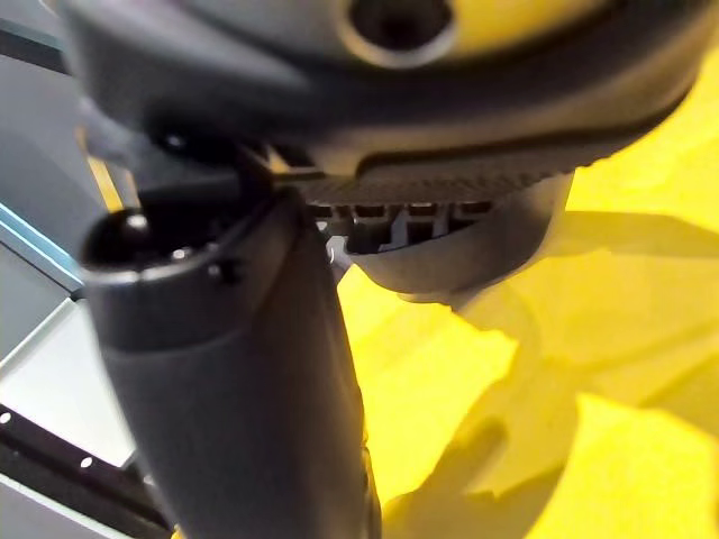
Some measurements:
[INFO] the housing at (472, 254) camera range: 16cm
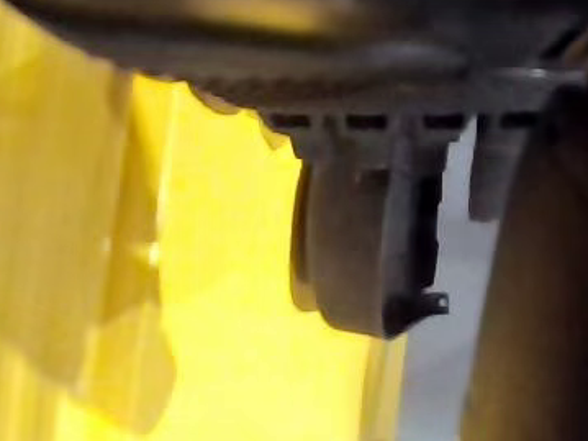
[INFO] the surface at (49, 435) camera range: 13cm
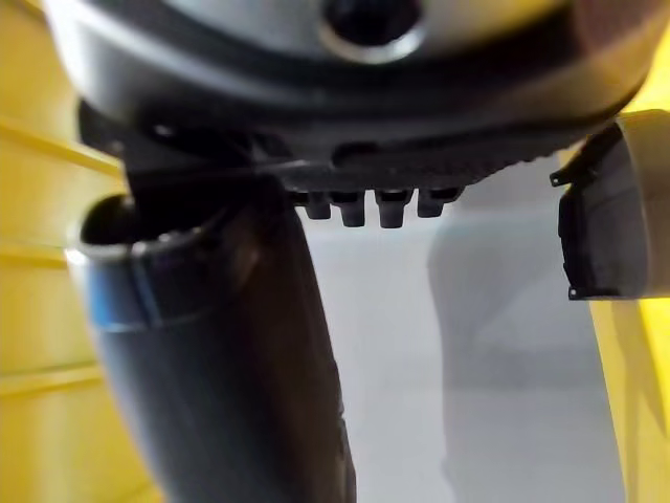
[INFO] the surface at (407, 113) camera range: 6cm
